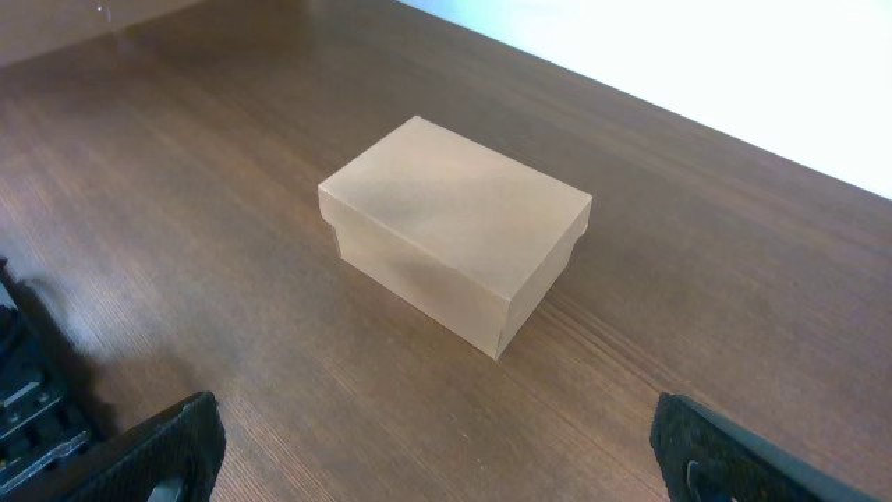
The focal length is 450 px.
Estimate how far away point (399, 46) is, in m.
0.772
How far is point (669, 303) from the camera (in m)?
0.441
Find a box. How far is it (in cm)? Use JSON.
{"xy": [460, 225], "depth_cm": 36.5}
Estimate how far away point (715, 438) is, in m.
0.075
